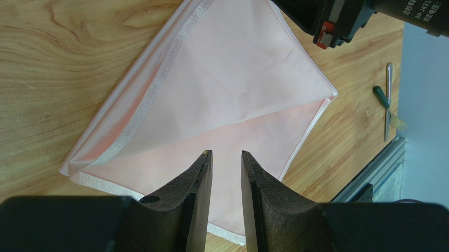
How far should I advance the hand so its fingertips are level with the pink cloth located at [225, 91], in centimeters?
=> 10.3 centimeters more.
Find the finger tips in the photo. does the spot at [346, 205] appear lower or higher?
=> The spot at [346, 205] is lower in the photo.
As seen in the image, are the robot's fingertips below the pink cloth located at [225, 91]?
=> Yes.
